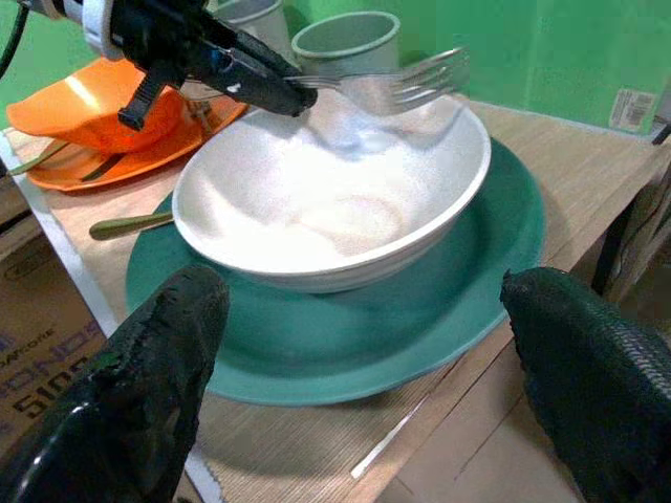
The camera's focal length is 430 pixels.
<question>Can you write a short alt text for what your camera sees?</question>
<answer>A robot arm holds a fork over a white bowl on a green plate, with orange dishes and cups behind it on a wooden table.</answer>
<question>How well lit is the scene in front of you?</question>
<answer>Brightly lit</answer>
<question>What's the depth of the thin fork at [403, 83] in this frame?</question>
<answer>23.7 cm.</answer>
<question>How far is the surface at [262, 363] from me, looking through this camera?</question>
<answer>19.5 cm.</answer>
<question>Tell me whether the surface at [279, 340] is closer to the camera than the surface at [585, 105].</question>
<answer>Yes.</answer>
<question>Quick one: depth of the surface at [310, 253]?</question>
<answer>24.0 cm.</answer>
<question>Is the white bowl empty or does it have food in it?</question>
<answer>The white bowl has no food in it.</answer>
